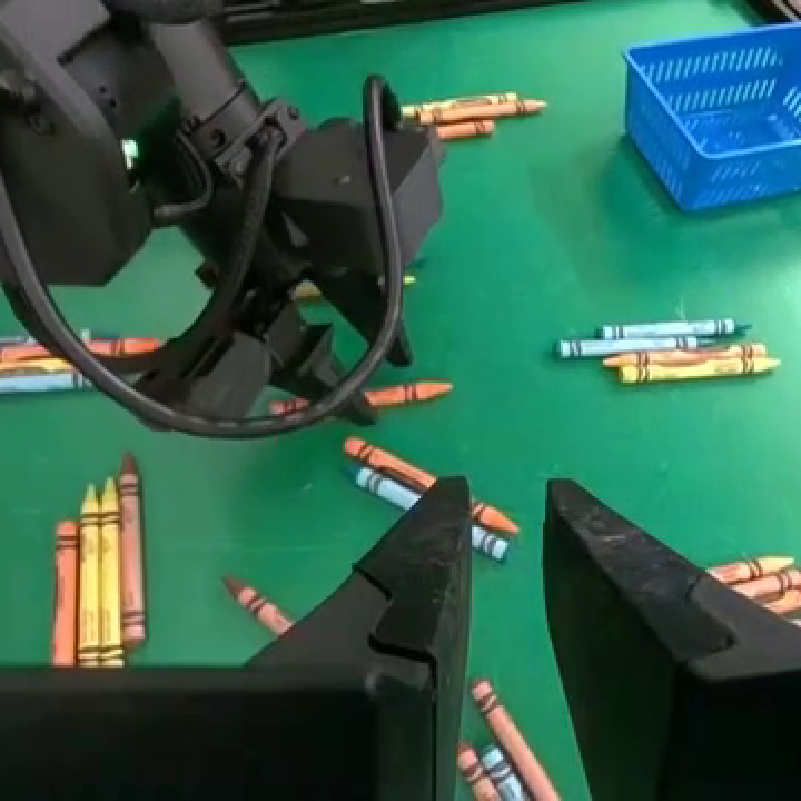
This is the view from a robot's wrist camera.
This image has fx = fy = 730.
Operator: In the camera image, with column numbers increasing leftward, does the orange crayon seen at 363,452 have a larger or smaller column number than the gripper?
Robot: Larger.
Operator: If a right-to-left scan line sweeps across the photo, does it pass the gripper after or before the orange crayon seen at 363,452?
Robot: Before.
